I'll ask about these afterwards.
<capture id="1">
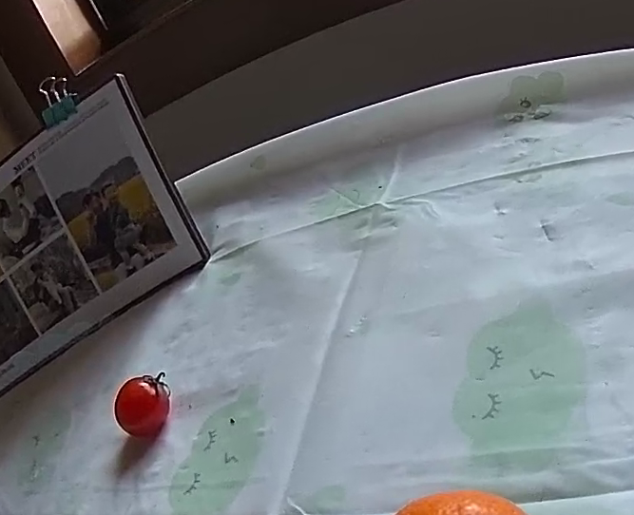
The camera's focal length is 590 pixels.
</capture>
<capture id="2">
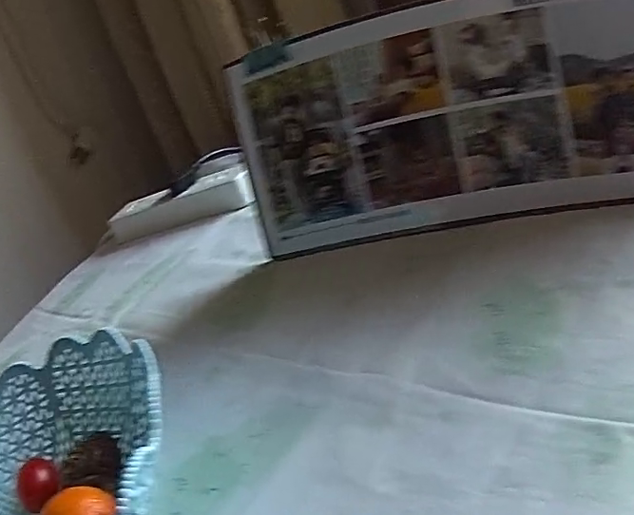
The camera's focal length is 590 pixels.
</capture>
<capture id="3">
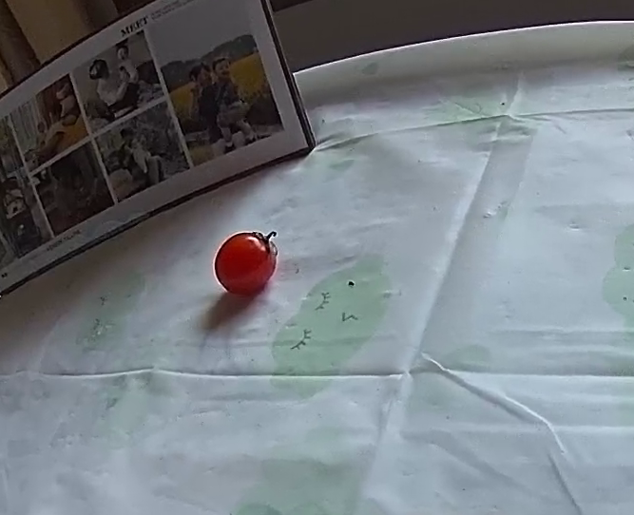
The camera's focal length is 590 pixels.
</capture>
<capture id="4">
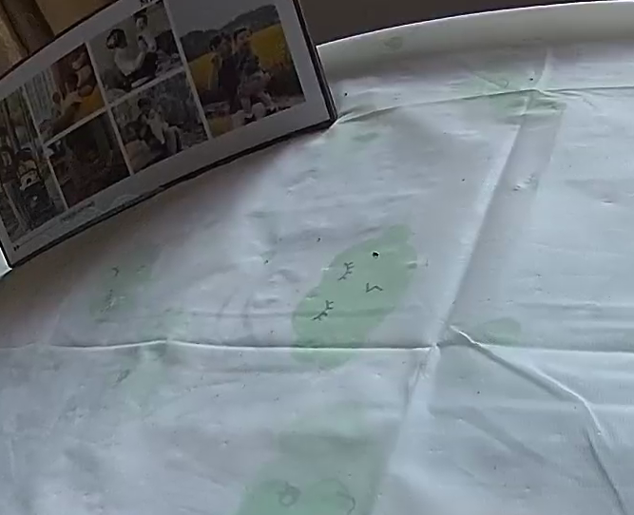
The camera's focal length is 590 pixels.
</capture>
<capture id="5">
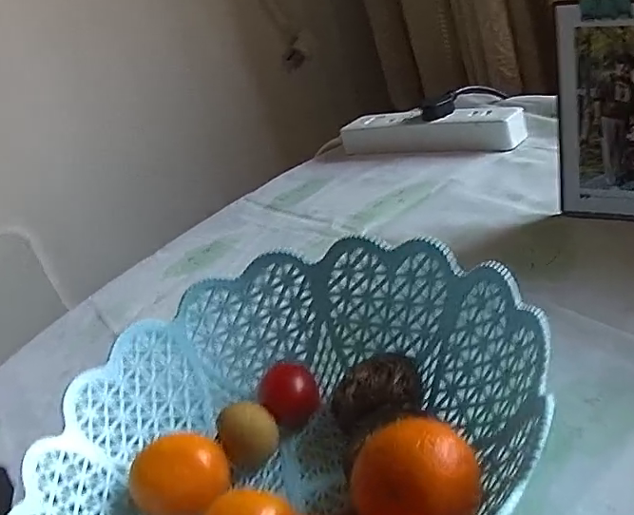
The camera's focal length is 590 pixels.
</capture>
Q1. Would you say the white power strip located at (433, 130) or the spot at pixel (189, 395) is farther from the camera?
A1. The white power strip located at (433, 130).

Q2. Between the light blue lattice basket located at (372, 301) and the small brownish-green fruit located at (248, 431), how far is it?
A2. 8.4 cm.

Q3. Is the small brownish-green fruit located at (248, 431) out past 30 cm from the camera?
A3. No.

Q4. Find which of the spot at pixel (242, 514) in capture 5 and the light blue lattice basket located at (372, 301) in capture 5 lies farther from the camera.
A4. The light blue lattice basket located at (372, 301) in capture 5.

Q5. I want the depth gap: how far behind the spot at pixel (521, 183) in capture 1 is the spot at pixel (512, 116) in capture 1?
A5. 6.7 cm.

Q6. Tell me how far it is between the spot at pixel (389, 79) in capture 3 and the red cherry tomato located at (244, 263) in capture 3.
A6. 22.1 cm.

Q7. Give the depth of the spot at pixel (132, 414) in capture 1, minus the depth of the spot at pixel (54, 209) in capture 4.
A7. -17.0 cm.

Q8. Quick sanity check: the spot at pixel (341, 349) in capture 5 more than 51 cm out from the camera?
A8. No.

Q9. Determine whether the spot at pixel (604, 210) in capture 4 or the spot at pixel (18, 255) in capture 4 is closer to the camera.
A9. The spot at pixel (604, 210) in capture 4.

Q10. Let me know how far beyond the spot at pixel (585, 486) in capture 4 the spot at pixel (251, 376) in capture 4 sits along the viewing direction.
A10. 8.4 cm.

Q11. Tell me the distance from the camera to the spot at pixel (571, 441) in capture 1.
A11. 15.2 cm.

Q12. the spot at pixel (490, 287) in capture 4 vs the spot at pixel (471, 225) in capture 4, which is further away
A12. The spot at pixel (471, 225) in capture 4.

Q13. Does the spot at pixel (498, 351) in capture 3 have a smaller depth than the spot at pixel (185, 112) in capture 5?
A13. Yes.

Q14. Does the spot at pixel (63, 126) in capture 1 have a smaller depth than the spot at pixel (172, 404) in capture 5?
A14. No.

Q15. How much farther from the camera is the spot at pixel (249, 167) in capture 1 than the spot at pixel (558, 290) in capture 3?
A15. 25.6 cm.

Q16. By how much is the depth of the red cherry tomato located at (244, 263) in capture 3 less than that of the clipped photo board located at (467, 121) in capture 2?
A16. 8.4 cm.

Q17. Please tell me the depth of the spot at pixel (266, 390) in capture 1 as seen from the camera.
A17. 24.3 cm.

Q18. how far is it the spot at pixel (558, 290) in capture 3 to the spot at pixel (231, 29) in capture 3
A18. 28.2 cm.

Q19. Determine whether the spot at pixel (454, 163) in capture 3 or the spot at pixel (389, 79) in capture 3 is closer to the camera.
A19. The spot at pixel (454, 163) in capture 3.

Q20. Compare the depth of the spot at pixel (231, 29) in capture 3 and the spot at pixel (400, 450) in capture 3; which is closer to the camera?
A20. The spot at pixel (400, 450) in capture 3.

